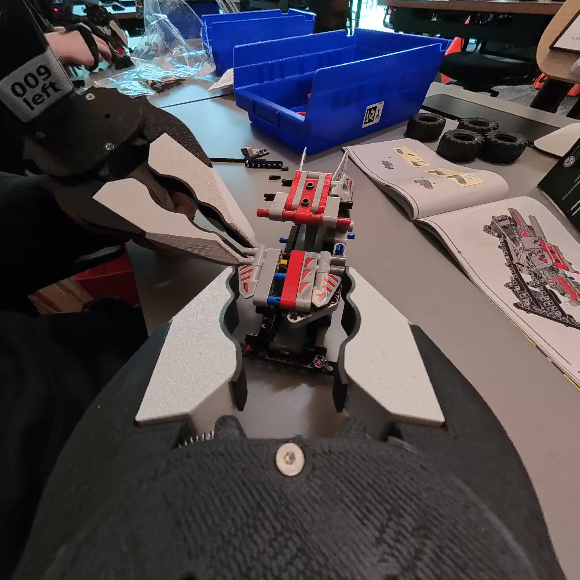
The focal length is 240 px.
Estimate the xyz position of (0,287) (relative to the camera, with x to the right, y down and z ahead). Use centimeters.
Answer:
(-29.7, -0.2, 25.0)

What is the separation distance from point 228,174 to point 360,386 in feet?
1.166

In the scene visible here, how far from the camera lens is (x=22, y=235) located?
0.224 metres

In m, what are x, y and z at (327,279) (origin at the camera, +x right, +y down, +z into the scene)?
(0.020, -0.006, 0.134)

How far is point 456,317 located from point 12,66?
316mm

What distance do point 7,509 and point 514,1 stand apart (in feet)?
6.984

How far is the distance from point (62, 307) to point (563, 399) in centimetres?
101.5

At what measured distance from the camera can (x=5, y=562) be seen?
0.349ft

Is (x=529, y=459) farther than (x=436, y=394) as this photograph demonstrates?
Yes

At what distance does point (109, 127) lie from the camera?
0.154 meters

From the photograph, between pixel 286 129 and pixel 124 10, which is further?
pixel 124 10

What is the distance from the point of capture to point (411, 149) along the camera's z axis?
1.235 feet

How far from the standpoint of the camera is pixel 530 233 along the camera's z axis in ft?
0.796

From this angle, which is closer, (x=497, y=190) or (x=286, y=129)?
(x=497, y=190)

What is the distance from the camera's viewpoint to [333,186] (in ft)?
0.509

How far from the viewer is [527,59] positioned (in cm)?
155.1

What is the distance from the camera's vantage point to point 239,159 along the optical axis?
1.197 ft

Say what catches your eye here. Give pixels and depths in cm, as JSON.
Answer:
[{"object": "grey table", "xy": [408, 282], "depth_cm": 22.1}, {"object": "open instruction booklet", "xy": [471, 201], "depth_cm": 28.0}]
